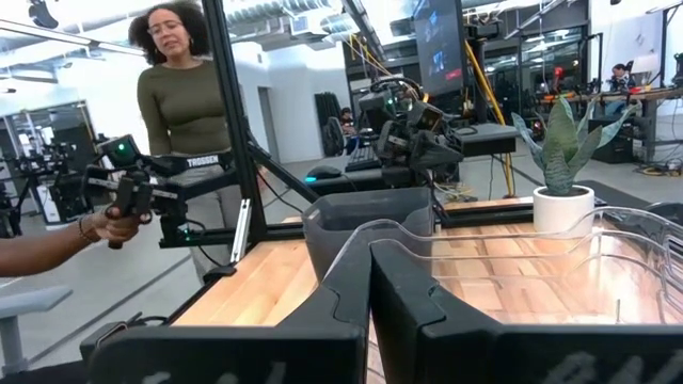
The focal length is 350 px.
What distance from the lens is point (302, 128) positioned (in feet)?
16.088

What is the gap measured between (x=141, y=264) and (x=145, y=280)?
44.2 cm

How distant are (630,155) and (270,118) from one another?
4502 mm

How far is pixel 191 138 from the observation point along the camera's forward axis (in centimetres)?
122.2

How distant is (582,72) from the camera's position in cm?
433.8

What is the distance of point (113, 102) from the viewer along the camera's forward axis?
13.073 feet

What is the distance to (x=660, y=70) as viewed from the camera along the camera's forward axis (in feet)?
12.618

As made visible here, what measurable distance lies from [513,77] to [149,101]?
4555mm

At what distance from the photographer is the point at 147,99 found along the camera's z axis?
118.9 centimetres

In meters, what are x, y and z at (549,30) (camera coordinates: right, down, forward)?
(2.663, -2.059, 4.332)

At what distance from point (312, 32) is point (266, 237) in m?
4.523

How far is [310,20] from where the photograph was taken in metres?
4.677

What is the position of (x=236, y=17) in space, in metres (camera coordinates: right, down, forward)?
(-1.366, -2.361, 4.625)

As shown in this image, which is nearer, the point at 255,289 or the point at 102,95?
the point at 255,289

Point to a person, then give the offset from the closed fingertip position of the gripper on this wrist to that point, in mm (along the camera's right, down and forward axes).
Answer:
(183, 96), offset (-543, -351, 1075)

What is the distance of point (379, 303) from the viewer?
0.087 m

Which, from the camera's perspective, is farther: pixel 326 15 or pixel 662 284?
pixel 326 15

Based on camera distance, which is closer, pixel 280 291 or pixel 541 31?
pixel 280 291
